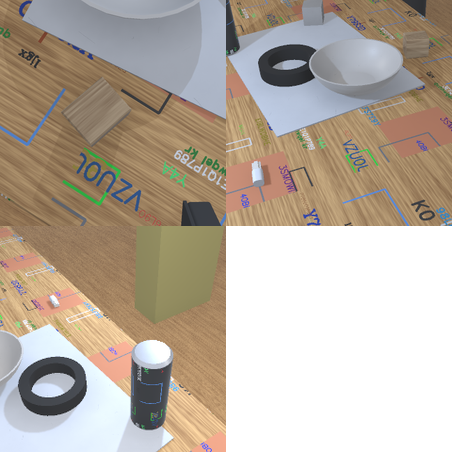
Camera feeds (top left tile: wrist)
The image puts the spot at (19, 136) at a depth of 27 cm.
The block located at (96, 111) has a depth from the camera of 24 cm.
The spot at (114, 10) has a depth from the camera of 26 cm.
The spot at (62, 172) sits 27 cm from the camera.
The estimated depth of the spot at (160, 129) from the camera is 27 cm.
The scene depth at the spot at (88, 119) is 24 cm.
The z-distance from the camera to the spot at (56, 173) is 27 cm.
